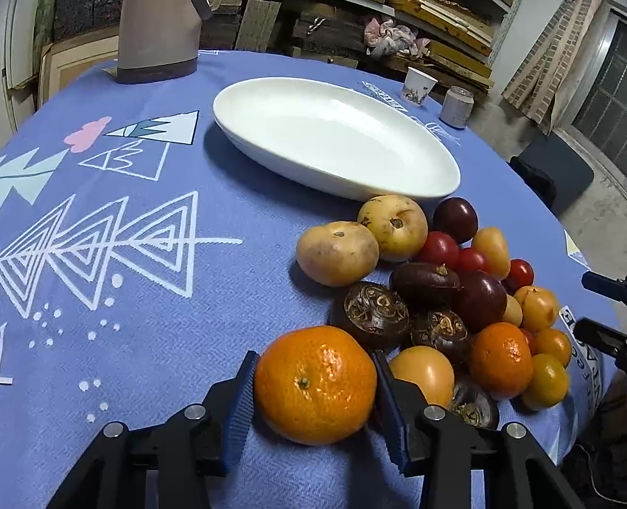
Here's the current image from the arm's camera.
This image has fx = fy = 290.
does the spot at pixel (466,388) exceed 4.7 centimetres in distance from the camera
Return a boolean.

true

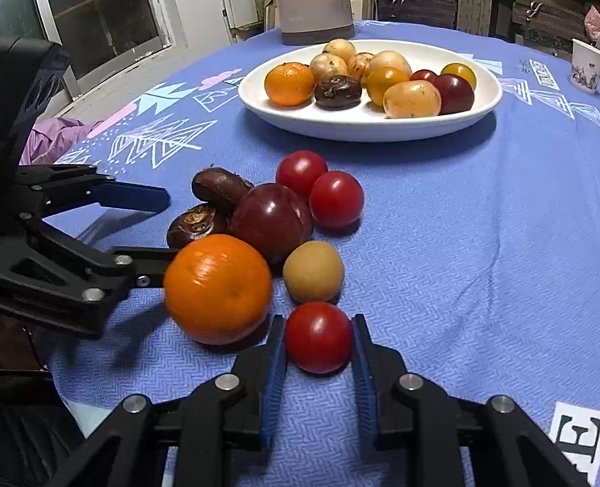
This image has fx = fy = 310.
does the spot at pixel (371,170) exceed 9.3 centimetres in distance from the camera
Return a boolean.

true

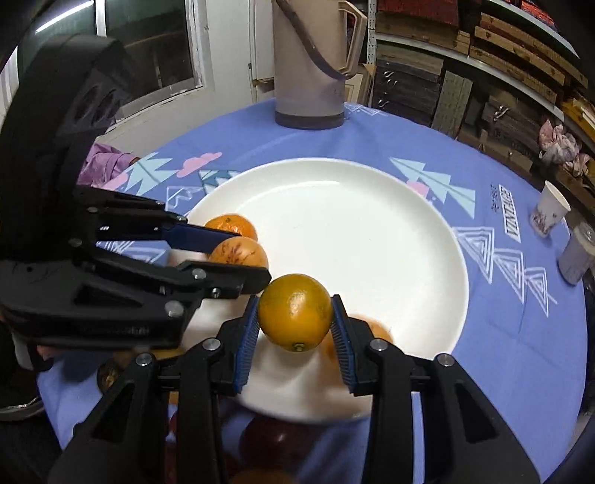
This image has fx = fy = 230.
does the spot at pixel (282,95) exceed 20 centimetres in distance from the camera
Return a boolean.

true

